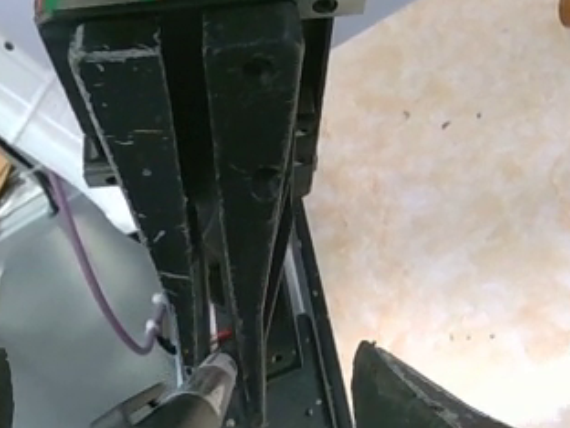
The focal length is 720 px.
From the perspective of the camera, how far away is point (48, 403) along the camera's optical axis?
2.258ft

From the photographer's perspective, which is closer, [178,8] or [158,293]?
[178,8]

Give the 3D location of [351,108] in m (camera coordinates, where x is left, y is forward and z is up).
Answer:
(-0.062, 0.714, 0.101)

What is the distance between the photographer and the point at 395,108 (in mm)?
683

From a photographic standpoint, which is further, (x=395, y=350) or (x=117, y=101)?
(x=395, y=350)

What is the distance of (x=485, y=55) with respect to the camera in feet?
2.17

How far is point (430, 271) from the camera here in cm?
56.2

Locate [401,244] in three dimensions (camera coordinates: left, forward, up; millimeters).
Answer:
(-92, 591, -25)

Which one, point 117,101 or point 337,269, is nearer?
point 117,101

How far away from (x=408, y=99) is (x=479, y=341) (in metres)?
0.26

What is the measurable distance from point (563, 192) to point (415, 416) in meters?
0.47

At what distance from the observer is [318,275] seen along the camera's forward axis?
61.6cm

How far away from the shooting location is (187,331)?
0.20 meters

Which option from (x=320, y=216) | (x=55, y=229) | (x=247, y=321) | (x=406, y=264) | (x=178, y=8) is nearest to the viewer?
(x=178, y=8)

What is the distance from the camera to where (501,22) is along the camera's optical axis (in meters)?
0.68

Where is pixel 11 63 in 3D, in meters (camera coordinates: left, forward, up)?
(0.185, 0.475, 0.102)

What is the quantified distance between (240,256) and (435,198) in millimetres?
428

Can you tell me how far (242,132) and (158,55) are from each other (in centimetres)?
2.8

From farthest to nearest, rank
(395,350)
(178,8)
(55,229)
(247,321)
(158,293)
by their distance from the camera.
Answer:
(55,229), (158,293), (395,350), (247,321), (178,8)

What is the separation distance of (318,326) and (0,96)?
0.30 meters

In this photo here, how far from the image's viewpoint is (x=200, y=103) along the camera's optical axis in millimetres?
181

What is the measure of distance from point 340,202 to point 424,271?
11.8 cm

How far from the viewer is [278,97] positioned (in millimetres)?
170
